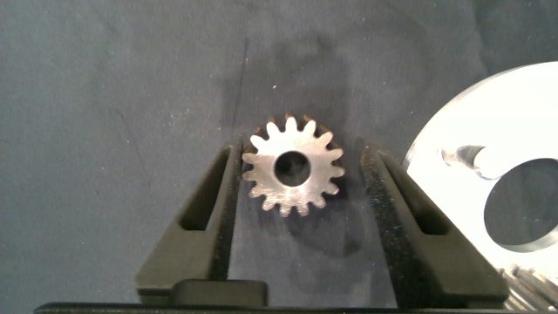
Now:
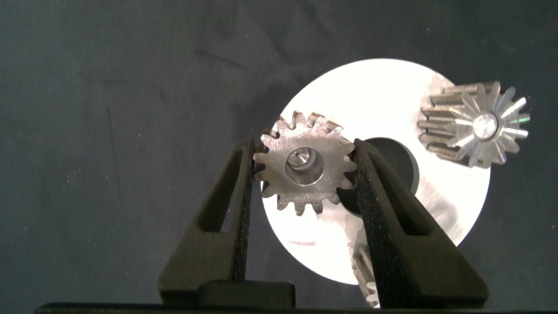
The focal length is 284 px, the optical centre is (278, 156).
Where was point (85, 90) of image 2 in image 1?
[225, 11]
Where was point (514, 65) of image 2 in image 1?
out of view
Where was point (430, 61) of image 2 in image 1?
out of view
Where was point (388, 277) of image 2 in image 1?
on the gripper
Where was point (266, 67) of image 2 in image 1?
[451, 40]
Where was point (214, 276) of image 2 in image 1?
on the gripper
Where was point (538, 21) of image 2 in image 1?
out of view
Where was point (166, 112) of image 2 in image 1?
[317, 64]
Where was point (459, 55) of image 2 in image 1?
out of view
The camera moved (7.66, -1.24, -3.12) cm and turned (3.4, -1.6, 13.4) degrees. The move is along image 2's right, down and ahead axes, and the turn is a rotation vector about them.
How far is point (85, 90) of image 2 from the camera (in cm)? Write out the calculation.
In image 1: (225, 11)
Lens distortion: small
With the camera's turn undone = (225, 11) rotated by (-3.4, 1.6, -13.4) degrees = (205, 47)
Shift in x = 205 − 85 = 120 px
Pixels from centre = 205 − 278 = -73 px
Depth = (focal length × move right − pixels from centre × move ahead) ÷ shift = (284 × 7.66 − (-73) × (-3.12)) ÷ 120 = (2175.44 − 227.76) ÷ 120 = 1947.68 ÷ 120 = 16.2 cm
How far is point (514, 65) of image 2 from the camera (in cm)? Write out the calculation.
In image 1: out of view, so can't triangulate
Depth by eye ≈ 16.7 cm
